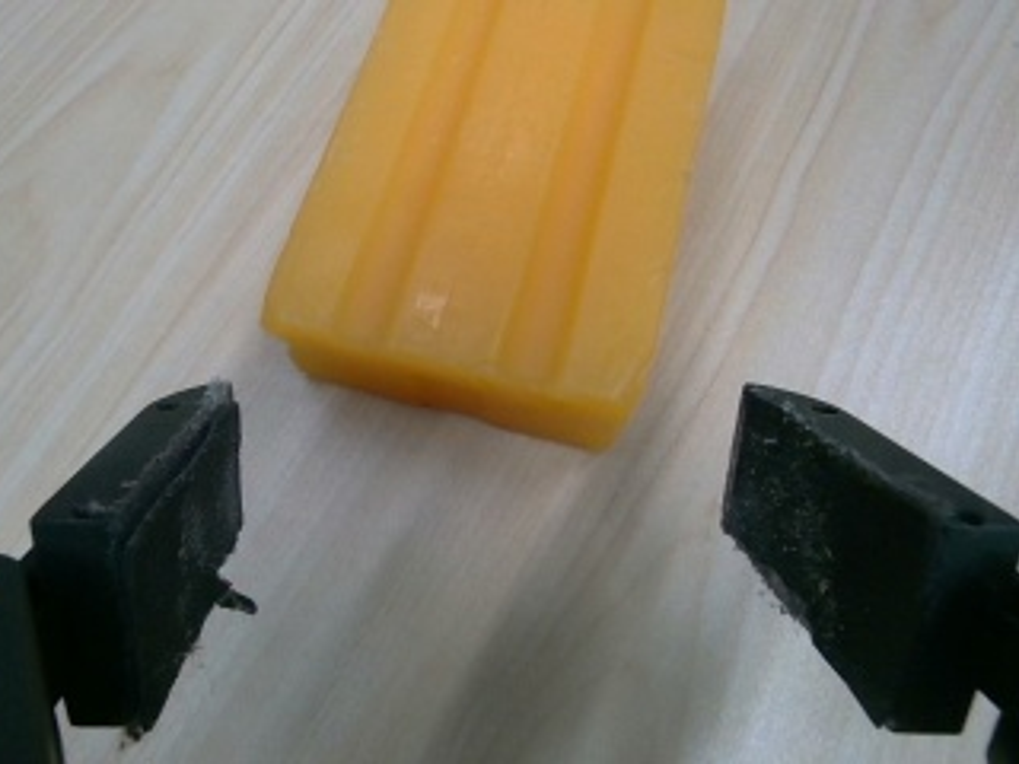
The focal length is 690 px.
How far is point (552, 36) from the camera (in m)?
0.142
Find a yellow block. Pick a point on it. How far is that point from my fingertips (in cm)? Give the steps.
Where the fingertips would meet: at (482, 428), depth ≈ 11.4 cm
Yellow block: at (466, 297), depth ≈ 12.5 cm
Forward = object depth - fingertip depth = 12.5 - 11.4 = 1.1 cm
Right of the fingertips ≈ -0.2 cm
Down from the fingertips ≈ -2.3 cm
Straight-line distance = √(forward² + right² + down²) = √(1.1² + (-0.2)² + (-2.3)²) = 2.6 cm
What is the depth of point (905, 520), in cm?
6.7
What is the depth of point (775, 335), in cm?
14.8
